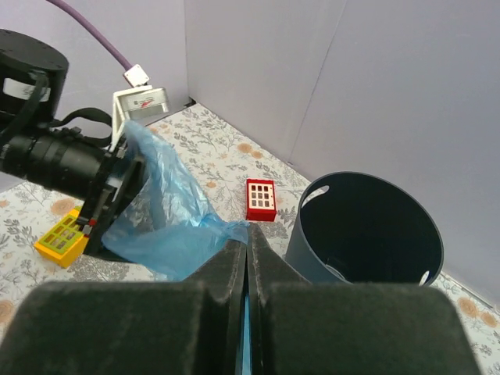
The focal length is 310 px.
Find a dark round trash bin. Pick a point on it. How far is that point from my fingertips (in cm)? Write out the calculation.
Where the fingertips would meet: at (247, 230), depth ≈ 14.9 cm
Dark round trash bin: at (363, 226), depth ≈ 51.7 cm
Ahead = object depth - fingertip depth = 51.7 - 14.9 = 36.8 cm
Right of the fingertips ≈ 19.3 cm
Down from the fingertips ≈ 4.2 cm
Total distance = √(ahead² + right² + down²) = √(36.8² + 19.3² + 4.2²) = 41.8 cm
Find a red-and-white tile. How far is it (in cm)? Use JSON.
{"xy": [262, 200], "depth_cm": 67.9}
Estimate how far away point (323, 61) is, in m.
0.611
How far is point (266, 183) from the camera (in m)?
0.714
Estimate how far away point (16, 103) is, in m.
0.243
